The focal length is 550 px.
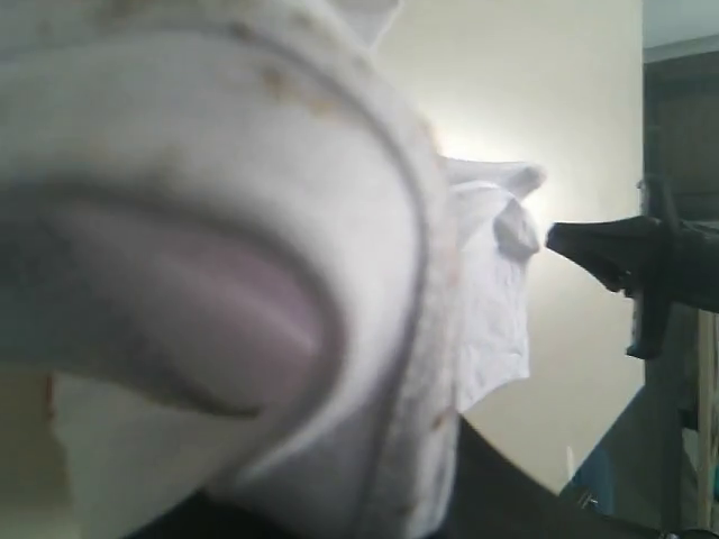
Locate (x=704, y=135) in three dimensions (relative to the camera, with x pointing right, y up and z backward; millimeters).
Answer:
(1569, 494, -2525)

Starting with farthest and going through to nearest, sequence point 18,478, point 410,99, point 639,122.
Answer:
point 639,122 → point 410,99 → point 18,478

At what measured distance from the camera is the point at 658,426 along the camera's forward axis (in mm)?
2197

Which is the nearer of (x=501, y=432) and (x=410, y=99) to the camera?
(x=410, y=99)

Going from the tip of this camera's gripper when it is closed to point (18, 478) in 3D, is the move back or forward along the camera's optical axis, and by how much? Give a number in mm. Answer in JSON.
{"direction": "forward", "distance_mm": 84}

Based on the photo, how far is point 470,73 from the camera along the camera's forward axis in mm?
487

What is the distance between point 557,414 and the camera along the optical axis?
644 mm

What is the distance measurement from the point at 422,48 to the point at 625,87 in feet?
1.99

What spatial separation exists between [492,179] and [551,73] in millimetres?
221

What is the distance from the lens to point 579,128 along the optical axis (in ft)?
2.34

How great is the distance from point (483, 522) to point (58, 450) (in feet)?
0.68

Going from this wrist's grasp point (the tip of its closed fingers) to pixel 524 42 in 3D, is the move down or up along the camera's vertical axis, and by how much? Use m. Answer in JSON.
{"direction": "up", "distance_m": 0.242}

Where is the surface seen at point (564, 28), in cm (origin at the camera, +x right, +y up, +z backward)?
(24.9, 26.0, -67.1)

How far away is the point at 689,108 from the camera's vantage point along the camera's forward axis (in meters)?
2.53

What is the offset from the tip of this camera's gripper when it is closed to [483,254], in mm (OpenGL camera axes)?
(109, 23, -365)

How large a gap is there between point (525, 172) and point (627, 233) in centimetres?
12.9

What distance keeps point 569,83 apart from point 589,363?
1.188 ft

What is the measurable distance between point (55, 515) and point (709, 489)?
7.236 ft

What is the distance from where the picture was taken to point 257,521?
0.200ft

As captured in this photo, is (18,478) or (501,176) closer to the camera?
(18,478)

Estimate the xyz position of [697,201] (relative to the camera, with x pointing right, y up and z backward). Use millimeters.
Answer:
(1543, 195, -2540)

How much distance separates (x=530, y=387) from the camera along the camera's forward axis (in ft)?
1.92

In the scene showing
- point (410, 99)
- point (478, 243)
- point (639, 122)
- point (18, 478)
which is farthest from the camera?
point (639, 122)

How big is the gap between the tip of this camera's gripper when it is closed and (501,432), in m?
0.46

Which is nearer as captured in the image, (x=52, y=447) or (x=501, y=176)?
(x=52, y=447)

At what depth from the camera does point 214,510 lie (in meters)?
0.06

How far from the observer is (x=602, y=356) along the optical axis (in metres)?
0.78
